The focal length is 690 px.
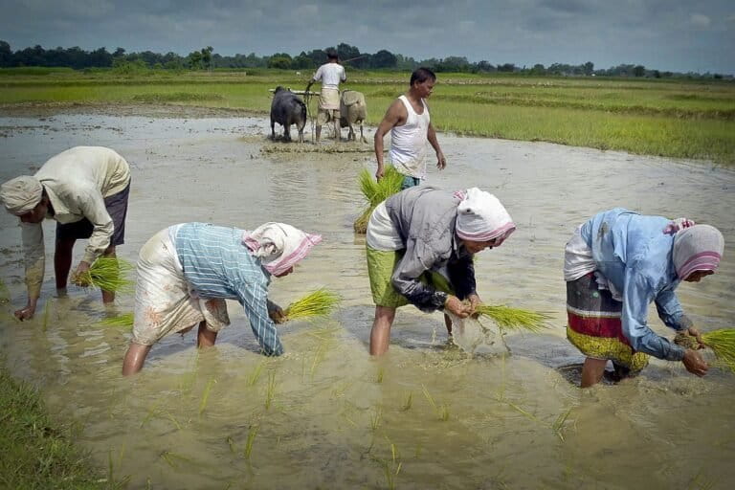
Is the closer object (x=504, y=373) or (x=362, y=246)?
(x=504, y=373)

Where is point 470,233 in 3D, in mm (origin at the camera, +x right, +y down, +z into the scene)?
(496, -58, 3322)

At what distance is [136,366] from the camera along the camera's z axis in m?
3.76

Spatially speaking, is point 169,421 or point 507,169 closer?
point 169,421

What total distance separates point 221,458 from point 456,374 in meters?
1.49

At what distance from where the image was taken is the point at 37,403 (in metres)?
3.35

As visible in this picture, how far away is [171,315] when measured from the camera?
3697 mm

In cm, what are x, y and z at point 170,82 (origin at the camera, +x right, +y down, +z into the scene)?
(-1064, -877, 3731)

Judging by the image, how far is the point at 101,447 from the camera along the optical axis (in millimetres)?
3041

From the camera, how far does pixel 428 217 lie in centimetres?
345

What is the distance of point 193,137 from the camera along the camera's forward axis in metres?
15.4

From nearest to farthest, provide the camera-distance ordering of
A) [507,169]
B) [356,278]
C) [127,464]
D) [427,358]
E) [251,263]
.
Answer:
1. [127,464]
2. [251,263]
3. [427,358]
4. [356,278]
5. [507,169]

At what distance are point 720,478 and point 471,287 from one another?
5.00ft

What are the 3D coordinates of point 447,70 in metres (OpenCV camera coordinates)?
(6.95, -15.18, 59.97)

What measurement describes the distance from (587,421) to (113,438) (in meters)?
2.24

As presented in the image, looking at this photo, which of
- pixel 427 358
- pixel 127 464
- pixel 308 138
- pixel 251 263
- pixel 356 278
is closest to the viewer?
pixel 127 464

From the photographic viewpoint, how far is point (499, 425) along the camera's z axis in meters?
3.36

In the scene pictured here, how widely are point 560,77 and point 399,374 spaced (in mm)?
60608

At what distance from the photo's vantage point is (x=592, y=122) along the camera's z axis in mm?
17031

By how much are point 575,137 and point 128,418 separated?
42.7ft

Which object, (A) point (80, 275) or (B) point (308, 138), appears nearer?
(A) point (80, 275)

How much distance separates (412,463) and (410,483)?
6.1 inches

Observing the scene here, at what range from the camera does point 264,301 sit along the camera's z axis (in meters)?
3.48
